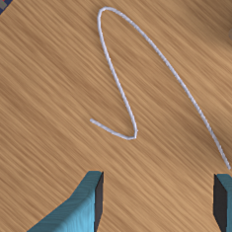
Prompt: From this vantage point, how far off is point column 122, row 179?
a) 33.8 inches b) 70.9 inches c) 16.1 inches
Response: c

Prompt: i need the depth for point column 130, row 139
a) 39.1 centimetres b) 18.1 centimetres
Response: a

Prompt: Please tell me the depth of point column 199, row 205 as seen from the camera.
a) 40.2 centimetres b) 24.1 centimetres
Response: a

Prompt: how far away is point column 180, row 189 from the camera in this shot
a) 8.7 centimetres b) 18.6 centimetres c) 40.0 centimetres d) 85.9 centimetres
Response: c

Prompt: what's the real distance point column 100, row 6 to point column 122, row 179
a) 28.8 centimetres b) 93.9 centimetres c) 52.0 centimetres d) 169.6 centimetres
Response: a

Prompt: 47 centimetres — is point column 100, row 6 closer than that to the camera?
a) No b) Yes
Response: b

